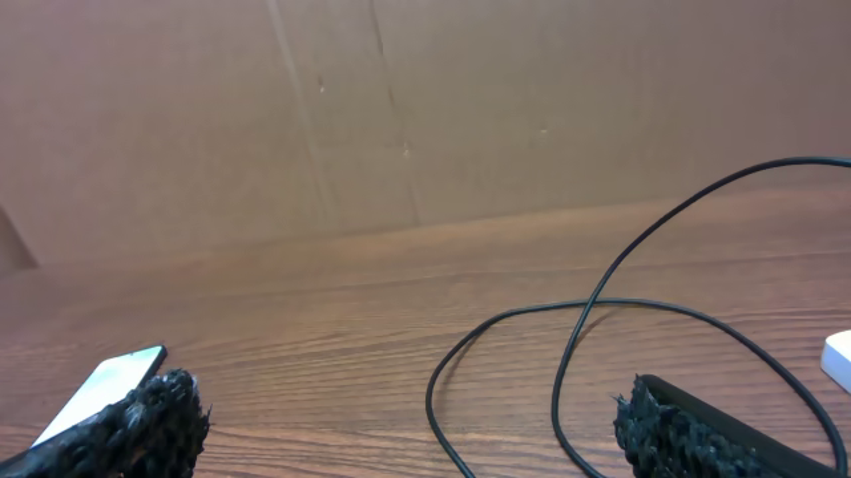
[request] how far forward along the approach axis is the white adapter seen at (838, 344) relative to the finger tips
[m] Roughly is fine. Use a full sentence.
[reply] Along the gripper's pointing direction, the white adapter seen at (838, 344) lies ahead of the fingertips by 0.16 meters.
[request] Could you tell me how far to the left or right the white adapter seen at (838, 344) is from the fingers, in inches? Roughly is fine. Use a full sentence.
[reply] The lateral move that lines the hand up with the white adapter seen at (838, 344) is 11 inches to the right.
